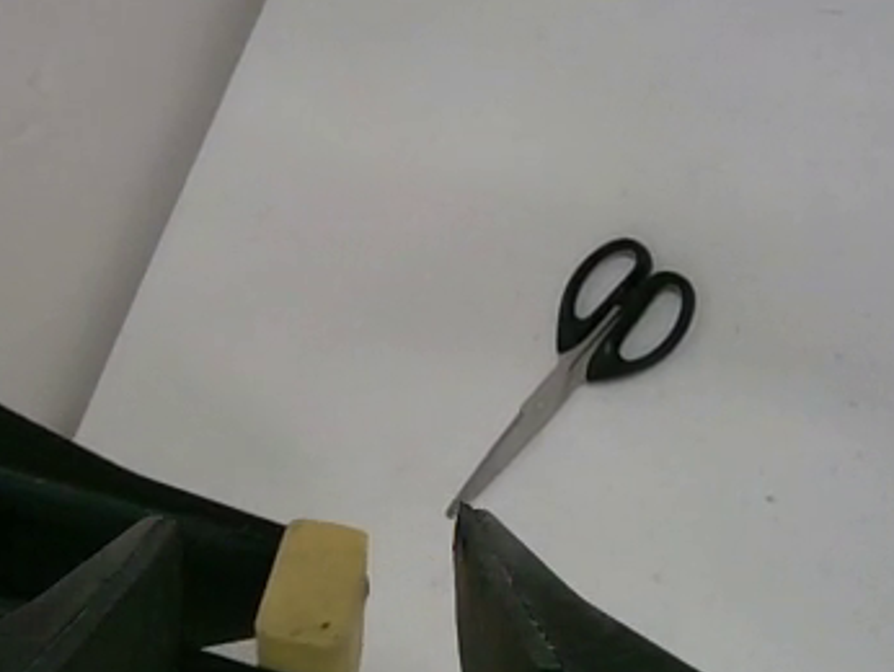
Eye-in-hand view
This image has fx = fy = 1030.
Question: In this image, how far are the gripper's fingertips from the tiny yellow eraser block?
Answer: 1.2 cm

